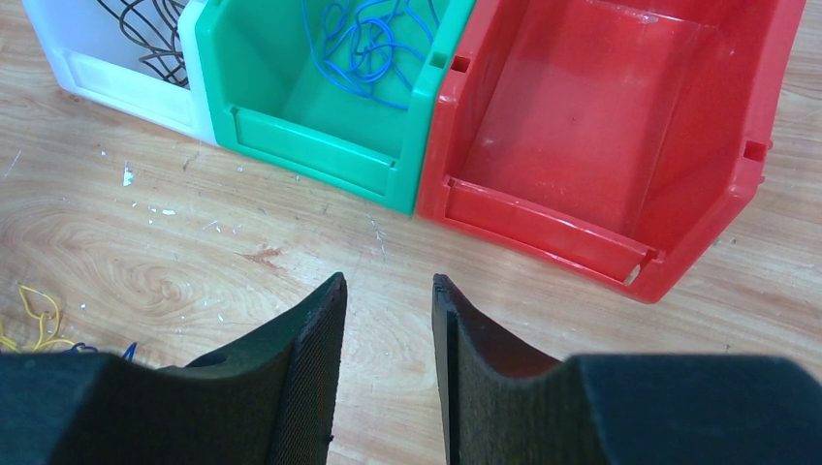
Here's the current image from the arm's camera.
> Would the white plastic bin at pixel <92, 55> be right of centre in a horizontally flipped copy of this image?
yes
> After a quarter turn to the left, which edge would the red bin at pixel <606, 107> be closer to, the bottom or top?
top
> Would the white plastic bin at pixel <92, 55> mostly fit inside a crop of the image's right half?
no
